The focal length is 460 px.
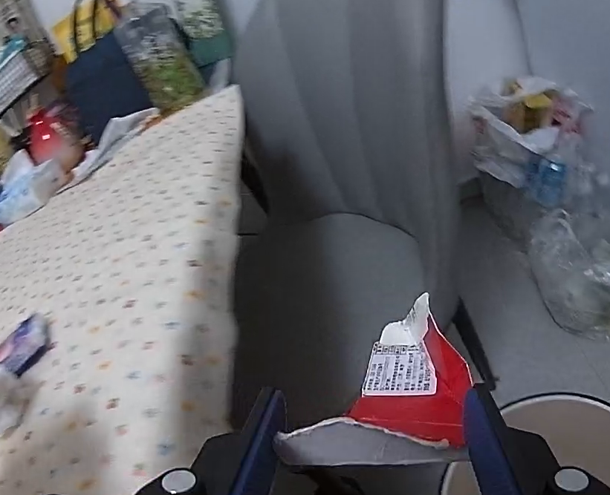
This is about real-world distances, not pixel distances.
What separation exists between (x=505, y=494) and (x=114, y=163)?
2.232 feet

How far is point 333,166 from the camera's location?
31.17 inches

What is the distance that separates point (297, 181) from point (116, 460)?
680mm

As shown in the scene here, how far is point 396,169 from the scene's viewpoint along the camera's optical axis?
65.7 cm

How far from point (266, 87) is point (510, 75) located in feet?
2.451

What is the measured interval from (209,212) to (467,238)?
3.412ft

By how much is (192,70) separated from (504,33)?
2.776 feet

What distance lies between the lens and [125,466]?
20.4cm

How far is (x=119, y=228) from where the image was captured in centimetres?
44.1

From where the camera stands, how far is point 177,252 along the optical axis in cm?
34.5

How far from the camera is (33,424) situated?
0.265 metres

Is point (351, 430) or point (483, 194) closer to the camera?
point (351, 430)

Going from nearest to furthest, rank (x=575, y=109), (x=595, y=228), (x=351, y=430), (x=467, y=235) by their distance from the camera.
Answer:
(x=351, y=430), (x=595, y=228), (x=575, y=109), (x=467, y=235)

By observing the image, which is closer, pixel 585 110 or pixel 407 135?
pixel 407 135

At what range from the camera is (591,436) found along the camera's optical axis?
422mm

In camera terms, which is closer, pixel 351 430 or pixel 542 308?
pixel 351 430

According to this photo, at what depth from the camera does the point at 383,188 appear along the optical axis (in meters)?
0.725

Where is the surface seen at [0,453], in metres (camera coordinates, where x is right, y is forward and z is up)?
(-0.234, 0.258, -0.144)

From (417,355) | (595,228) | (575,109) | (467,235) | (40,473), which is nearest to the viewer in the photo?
(417,355)

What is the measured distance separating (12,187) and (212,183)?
50.7 centimetres

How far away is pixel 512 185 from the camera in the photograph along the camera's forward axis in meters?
1.041

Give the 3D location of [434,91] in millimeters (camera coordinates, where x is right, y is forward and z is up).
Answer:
(133, 452, 168)

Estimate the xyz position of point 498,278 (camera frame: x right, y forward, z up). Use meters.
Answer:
(0.504, 1.115, -0.078)
